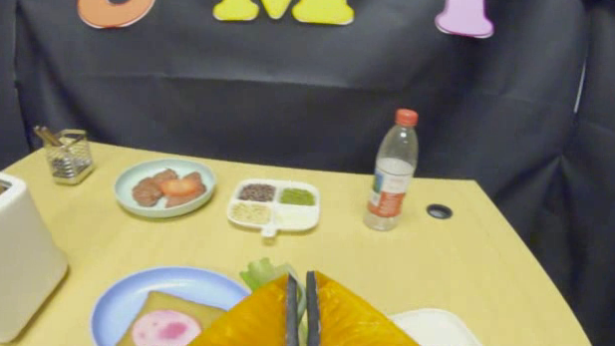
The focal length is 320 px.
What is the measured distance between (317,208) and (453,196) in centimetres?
32.6

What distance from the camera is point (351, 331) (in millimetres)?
98

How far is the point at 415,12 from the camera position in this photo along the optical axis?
0.683 meters

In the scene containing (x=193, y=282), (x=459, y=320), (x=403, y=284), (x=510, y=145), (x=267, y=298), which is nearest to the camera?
(x=267, y=298)

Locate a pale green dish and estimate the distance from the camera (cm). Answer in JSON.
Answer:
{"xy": [164, 187], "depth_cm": 58.0}

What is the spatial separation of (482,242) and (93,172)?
0.843 metres

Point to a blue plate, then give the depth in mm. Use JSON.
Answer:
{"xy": [187, 283], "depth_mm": 380}

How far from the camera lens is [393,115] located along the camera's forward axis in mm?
825

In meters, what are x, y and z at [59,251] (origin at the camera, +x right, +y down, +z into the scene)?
(-0.357, 0.146, 0.345)

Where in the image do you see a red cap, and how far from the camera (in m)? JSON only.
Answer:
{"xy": [406, 119], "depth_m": 0.462}

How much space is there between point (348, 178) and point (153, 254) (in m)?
0.460

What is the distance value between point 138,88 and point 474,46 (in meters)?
0.947

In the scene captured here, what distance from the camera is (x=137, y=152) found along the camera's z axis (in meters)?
0.766

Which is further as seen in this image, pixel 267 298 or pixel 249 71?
pixel 249 71

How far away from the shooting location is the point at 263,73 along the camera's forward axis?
0.783 m

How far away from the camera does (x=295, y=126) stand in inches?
33.30

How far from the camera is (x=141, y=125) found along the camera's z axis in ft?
2.766

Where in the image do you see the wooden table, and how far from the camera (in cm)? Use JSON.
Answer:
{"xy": [466, 268], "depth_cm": 44.9}

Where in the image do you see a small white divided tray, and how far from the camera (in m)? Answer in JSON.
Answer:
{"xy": [275, 205], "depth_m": 0.578}

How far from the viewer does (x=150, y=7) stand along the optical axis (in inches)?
27.18

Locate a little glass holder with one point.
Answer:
(70, 156)

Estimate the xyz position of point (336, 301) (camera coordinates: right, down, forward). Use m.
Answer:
(0.011, 0.061, 0.122)
